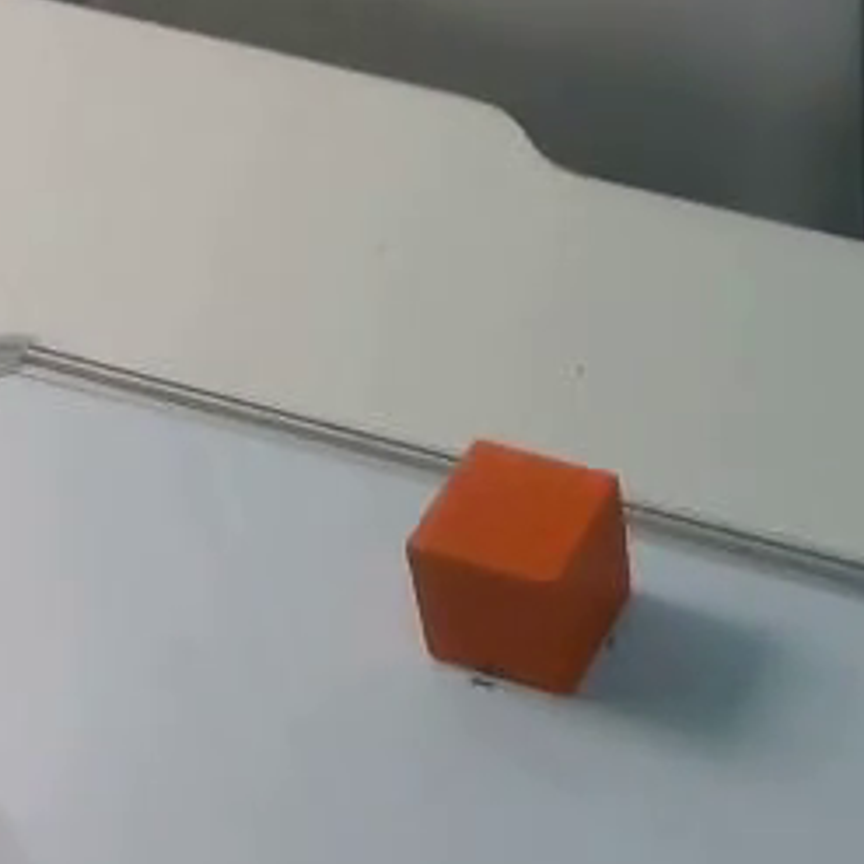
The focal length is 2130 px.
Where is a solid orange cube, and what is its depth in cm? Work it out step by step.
Location: (519, 550)
Edge pixels: (487, 674), (549, 459)
Span in the image = sqrt((549 - 487)^2 + (674 - 459)^2) = 224 px
Physical span: about 6.9 cm
Depth = focal length * physical span / span in the image = 2130 * 6.9 / 224 = 65.6 cm
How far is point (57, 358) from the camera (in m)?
0.768
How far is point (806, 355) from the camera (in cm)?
76.4
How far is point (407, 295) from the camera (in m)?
0.793
